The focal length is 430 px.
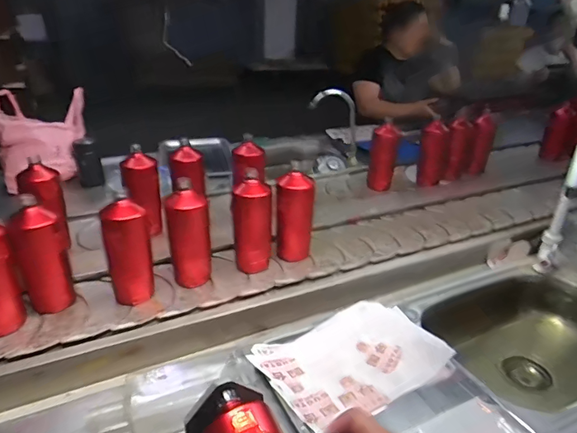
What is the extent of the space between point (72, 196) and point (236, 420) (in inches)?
42.69

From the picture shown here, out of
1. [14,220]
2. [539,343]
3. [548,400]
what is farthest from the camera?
[539,343]

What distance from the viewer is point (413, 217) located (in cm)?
113.7

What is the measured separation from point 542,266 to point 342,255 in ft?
1.53

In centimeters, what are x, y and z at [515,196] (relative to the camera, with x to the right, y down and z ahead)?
(66.8, -6.0, 127.8)

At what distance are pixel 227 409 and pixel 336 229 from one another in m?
0.65

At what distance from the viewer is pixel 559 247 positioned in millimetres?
974

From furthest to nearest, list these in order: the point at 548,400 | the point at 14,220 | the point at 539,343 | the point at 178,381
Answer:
the point at 539,343
the point at 548,400
the point at 14,220
the point at 178,381

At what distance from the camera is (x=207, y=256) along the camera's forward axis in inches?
33.08

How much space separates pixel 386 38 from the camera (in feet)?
6.54

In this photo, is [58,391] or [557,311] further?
[557,311]

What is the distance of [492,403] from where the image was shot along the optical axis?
2.081 feet

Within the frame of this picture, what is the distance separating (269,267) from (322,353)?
0.798ft

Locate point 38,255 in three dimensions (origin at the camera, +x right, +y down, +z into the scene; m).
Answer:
(-0.426, 0.066, 0.730)

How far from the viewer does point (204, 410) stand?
496 millimetres

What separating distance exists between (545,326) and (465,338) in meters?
0.17

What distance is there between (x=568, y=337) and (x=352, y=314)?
470mm

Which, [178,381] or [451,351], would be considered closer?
[178,381]

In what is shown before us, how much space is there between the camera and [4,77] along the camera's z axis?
1.87 m

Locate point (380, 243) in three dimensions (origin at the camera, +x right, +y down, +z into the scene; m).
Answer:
(0.218, 0.065, 1.033)

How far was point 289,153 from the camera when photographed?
1.75 m

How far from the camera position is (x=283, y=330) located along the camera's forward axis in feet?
2.67

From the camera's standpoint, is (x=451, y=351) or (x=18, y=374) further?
(x=451, y=351)
